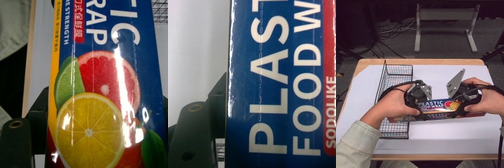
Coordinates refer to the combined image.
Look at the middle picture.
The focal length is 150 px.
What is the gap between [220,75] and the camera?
25.8cm

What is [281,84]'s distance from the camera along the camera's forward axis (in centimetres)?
7.2

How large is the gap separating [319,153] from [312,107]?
0.069 feet

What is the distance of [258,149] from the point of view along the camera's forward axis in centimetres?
7.2

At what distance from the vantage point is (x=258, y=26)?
7.7 centimetres

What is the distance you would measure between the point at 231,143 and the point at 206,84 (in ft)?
0.64

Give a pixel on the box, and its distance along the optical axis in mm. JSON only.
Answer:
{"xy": [287, 87], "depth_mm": 72}

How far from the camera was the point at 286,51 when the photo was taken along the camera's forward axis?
0.241ft

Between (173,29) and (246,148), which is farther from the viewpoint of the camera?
(173,29)

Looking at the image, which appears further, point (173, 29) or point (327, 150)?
point (173, 29)

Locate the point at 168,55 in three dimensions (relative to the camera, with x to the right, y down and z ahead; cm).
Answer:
(-13.5, -4.7, 26.9)

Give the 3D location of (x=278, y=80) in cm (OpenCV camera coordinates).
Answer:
(1.3, -0.2, 7.3)

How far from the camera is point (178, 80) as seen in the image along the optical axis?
0.856 ft

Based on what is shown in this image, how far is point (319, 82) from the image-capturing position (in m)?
0.07

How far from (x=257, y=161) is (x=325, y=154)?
31mm

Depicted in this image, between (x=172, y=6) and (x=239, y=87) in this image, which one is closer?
(x=239, y=87)

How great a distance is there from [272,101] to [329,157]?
1.42 inches

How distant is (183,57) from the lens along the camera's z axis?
0.875 ft
